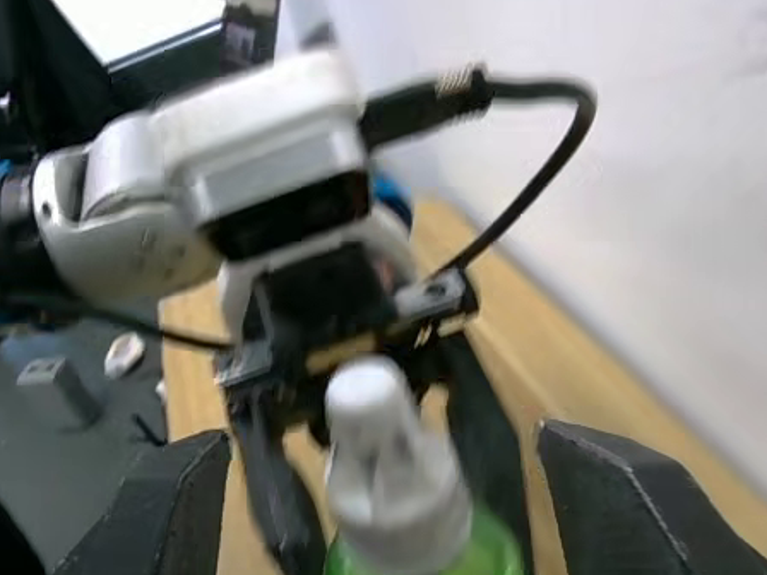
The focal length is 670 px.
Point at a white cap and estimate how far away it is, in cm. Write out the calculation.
Pixel: (399, 497)
Edge pixels: (327, 491), (450, 448)
Size in pixels = sqrt((450 - 327)^2 + (491 - 448)^2) = 130 px
True size ≈ 2.4 cm
Depth = focal length * true size / size in pixels = 670 * 2.4 / 130 = 12.4 cm
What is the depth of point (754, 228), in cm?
29.5
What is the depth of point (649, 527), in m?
0.070
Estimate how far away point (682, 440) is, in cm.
34.4
